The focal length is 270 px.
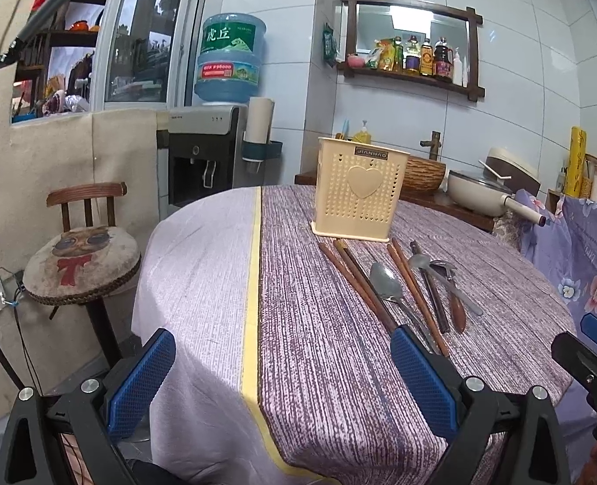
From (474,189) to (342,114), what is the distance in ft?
2.608

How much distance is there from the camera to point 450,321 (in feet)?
0.797

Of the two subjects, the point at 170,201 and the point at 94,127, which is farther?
the point at 170,201

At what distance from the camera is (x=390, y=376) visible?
175 millimetres

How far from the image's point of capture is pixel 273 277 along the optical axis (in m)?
0.292

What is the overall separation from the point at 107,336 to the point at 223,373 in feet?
2.048

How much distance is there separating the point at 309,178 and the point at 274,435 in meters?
0.948

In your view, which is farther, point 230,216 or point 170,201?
point 170,201

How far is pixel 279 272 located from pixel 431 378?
0.240 m

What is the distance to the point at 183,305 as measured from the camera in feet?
0.733

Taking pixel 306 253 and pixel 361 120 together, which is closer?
pixel 306 253

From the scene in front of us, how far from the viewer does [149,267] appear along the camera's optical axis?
0.900ft

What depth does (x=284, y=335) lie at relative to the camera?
0.209 meters

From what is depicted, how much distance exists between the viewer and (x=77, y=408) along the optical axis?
0.044 metres

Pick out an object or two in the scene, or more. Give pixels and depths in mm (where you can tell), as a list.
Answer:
- water dispenser (206, 160)
- round table (304, 353): 193 mm
- cream utensil holder (359, 189): 395 mm
- wooden chair (81, 261): 436 mm

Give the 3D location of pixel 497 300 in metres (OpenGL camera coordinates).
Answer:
(0.276, -0.076, -0.290)

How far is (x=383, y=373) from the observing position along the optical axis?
0.581 ft

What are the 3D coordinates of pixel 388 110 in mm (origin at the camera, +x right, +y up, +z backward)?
(463, 667, -1191)
